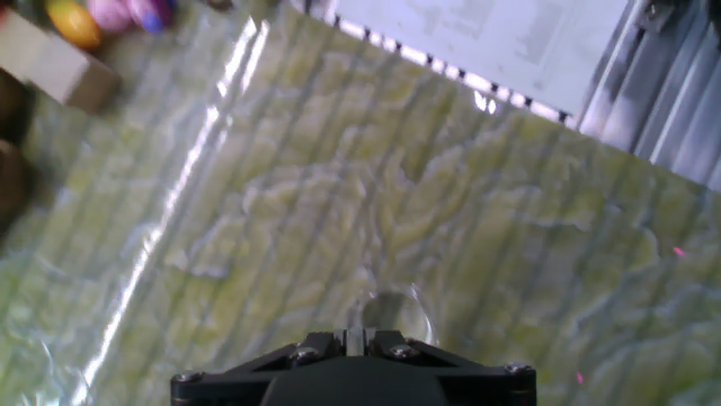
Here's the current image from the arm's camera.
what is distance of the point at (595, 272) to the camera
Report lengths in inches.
about 21.2 in
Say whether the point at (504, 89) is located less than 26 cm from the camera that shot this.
no
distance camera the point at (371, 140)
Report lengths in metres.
about 0.582 m
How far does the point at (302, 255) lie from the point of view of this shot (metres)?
about 0.585 m
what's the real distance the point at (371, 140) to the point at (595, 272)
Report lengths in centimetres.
about 28.0 cm
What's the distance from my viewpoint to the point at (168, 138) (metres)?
about 0.617 m
